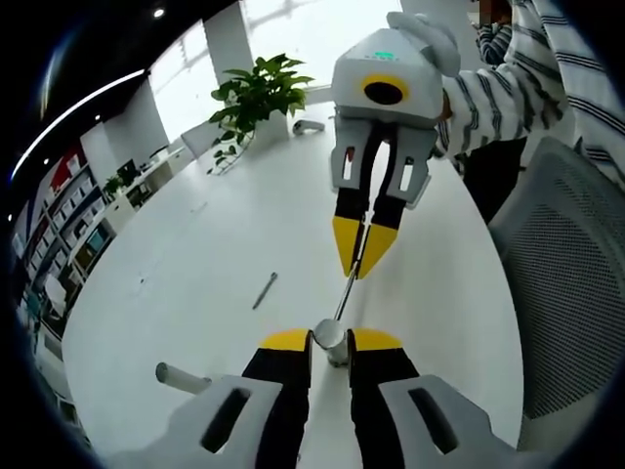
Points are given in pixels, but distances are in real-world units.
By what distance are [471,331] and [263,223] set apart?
1.060 feet

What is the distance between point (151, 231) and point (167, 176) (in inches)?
112.44

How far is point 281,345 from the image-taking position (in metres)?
0.086

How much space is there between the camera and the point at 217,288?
0.797 ft

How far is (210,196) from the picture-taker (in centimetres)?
47.3

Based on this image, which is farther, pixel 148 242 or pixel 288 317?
pixel 148 242

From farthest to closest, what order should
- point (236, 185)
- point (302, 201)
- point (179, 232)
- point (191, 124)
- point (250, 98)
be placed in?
point (191, 124)
point (250, 98)
point (236, 185)
point (179, 232)
point (302, 201)

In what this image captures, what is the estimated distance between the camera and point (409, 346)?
15.3cm

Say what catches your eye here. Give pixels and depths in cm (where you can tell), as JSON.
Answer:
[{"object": "mesh chair", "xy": [567, 293]}, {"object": "metal pin", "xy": [330, 334], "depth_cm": 12.0}]

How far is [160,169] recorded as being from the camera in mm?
2276

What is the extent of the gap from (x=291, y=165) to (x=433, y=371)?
49.7 cm

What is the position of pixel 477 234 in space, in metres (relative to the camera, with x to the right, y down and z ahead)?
(0.203, -0.006, 0.223)

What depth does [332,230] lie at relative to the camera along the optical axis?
28.2 cm

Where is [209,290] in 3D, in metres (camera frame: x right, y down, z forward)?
(-0.158, 0.071, 0.242)

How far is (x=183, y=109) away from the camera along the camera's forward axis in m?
2.369

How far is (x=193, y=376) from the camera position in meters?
0.132

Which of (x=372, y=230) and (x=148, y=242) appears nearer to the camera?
(x=372, y=230)

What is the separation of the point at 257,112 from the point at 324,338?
73.5cm
